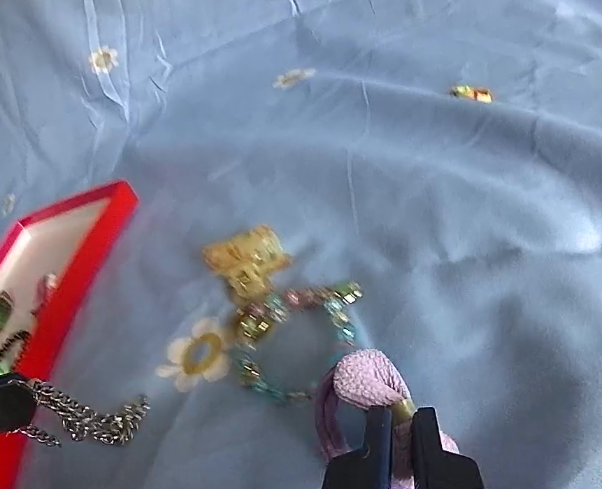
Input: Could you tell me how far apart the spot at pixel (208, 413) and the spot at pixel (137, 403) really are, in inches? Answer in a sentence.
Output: My estimate is 2.0 inches.
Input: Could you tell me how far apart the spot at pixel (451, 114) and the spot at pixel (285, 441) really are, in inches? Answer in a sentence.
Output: My estimate is 8.4 inches.
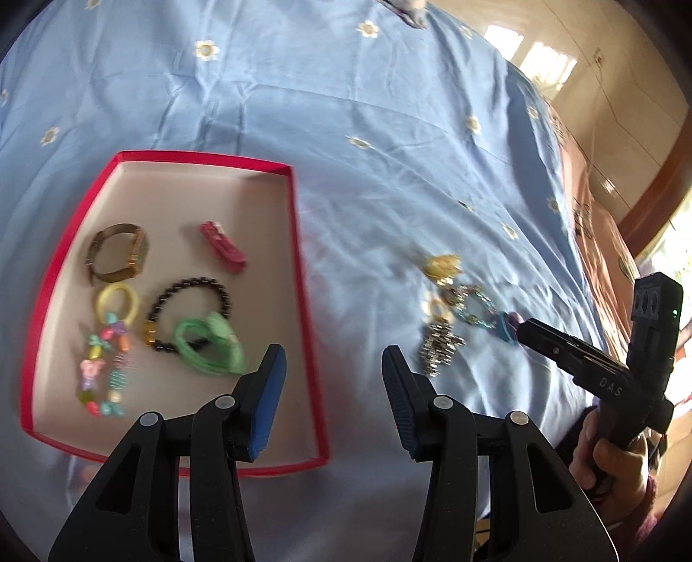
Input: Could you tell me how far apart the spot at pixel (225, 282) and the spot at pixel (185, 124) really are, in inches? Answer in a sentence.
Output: My estimate is 12.2 inches.
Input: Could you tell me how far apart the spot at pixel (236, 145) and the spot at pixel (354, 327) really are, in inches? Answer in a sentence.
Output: My estimate is 11.2 inches.
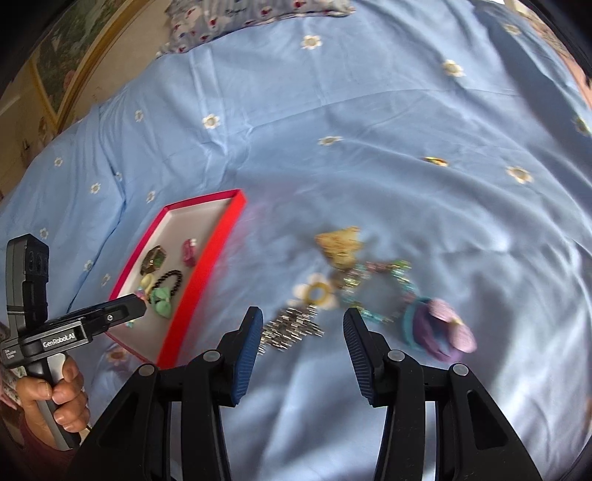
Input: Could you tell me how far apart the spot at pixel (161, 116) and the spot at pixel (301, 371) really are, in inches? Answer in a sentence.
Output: My estimate is 29.0 inches.
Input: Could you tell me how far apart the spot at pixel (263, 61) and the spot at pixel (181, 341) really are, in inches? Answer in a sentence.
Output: My estimate is 23.9 inches.
